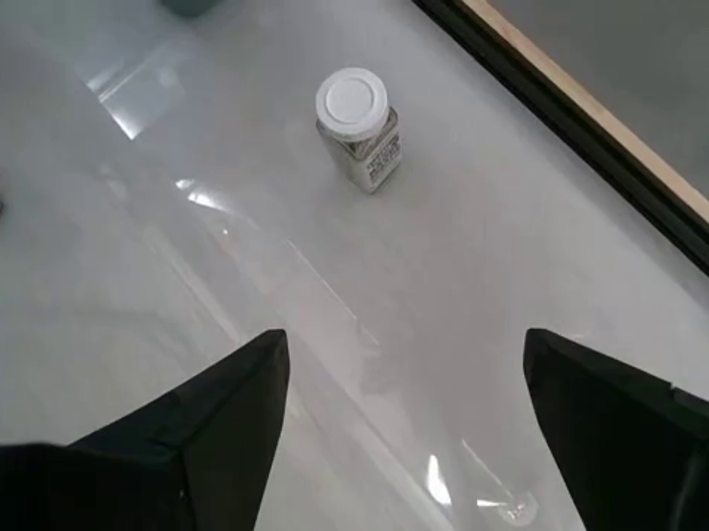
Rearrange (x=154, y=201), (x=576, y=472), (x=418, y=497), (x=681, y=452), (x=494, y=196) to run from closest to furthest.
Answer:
(x=681, y=452)
(x=576, y=472)
(x=418, y=497)
(x=494, y=196)
(x=154, y=201)

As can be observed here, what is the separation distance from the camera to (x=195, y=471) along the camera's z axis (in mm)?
62

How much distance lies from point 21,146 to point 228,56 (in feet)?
0.69

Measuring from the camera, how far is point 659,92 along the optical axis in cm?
125.0

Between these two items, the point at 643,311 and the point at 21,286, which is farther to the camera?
the point at 21,286

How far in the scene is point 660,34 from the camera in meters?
1.28

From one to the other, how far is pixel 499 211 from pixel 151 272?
29.3 centimetres

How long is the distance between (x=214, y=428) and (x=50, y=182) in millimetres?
459

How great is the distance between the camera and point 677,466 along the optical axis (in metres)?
0.06

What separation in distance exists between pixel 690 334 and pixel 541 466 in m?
0.15

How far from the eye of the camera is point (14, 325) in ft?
1.37

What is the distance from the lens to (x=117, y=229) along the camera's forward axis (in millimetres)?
419

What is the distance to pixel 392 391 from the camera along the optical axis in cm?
36.7

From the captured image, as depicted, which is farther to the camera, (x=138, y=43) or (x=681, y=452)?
(x=138, y=43)

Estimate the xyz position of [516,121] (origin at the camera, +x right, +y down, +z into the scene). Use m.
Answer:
(0.133, -0.118, 0.389)

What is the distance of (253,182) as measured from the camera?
0.41m

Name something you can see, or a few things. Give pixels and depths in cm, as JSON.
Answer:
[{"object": "white-lidded jar", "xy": [358, 130], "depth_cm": 29.0}]

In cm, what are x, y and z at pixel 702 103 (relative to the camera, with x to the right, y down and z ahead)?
(91.7, -42.6, 123.0)
